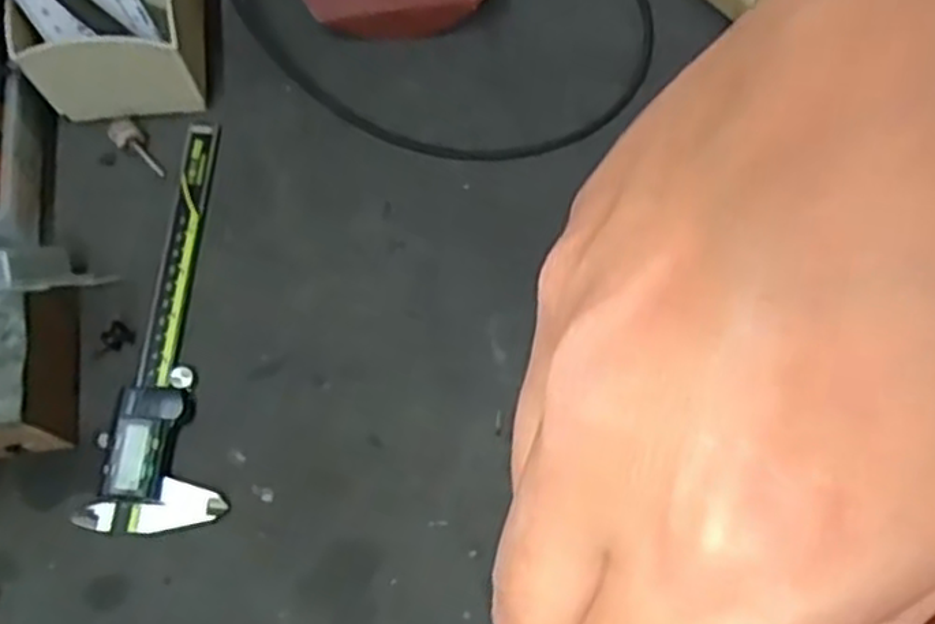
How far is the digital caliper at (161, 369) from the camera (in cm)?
46.6
